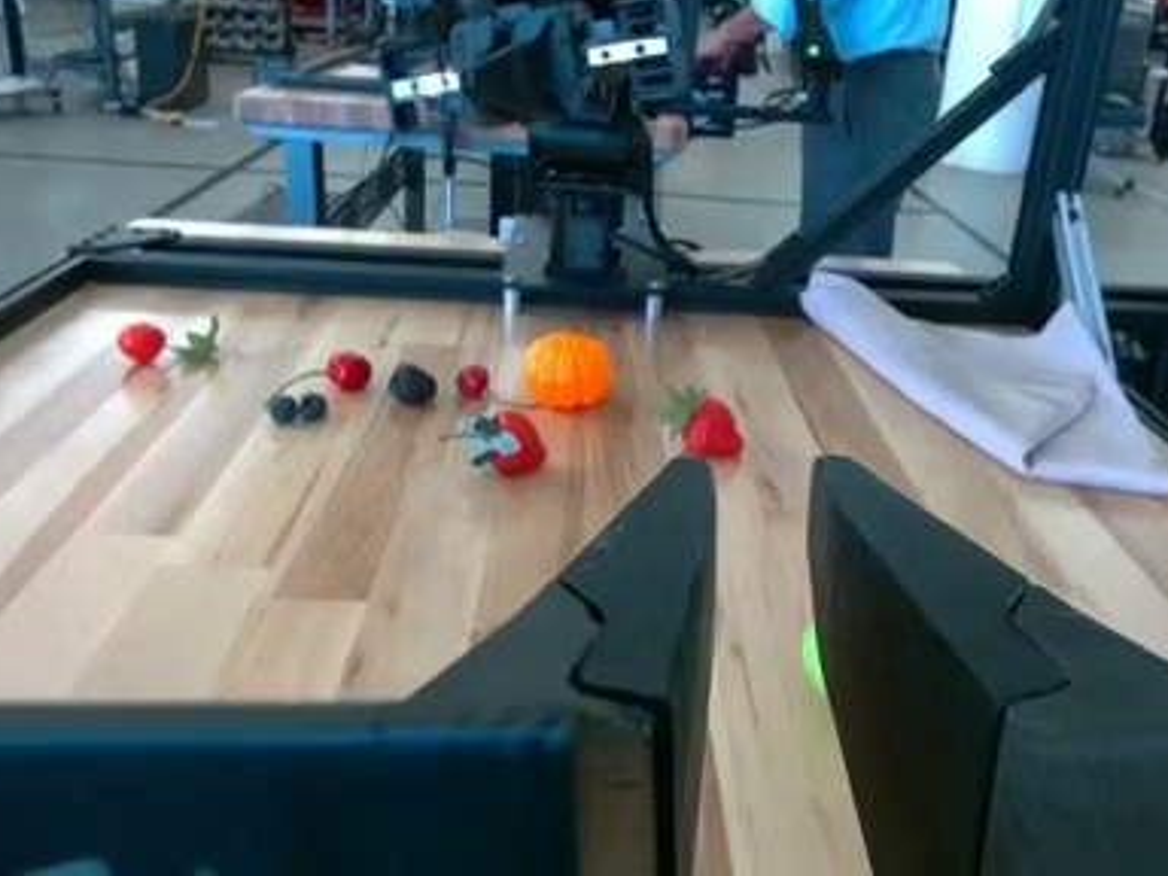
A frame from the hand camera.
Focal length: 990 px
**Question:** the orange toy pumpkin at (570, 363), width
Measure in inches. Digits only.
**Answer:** 1.9

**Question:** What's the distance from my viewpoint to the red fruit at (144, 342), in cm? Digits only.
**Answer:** 58.6

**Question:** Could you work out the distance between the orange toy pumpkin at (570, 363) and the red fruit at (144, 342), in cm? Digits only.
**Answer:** 25.8

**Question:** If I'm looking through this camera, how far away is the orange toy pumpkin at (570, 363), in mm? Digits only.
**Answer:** 570

